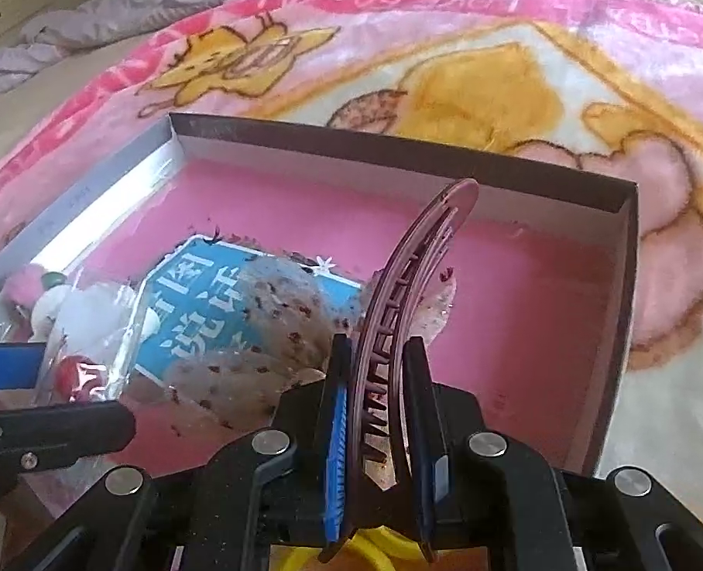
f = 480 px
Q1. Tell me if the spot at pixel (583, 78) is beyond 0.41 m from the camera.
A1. No.

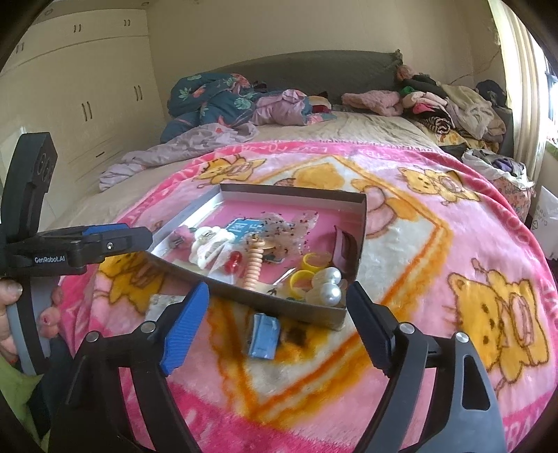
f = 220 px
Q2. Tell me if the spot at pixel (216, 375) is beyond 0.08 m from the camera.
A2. Yes.

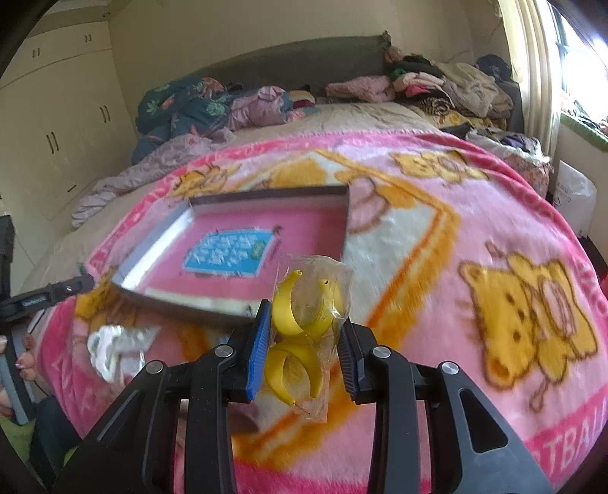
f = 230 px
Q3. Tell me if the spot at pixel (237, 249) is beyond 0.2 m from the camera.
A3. Yes.

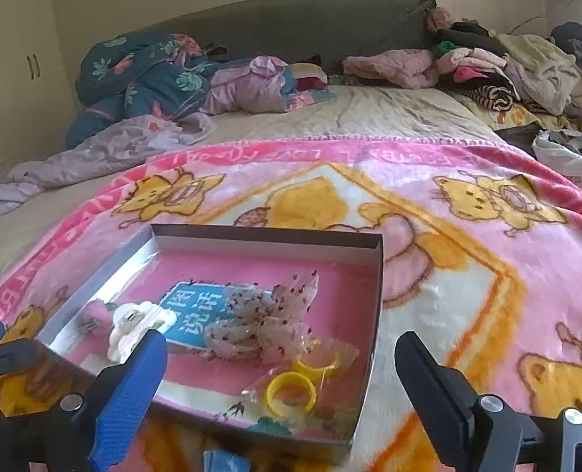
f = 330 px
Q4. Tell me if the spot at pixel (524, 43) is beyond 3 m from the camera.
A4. No.

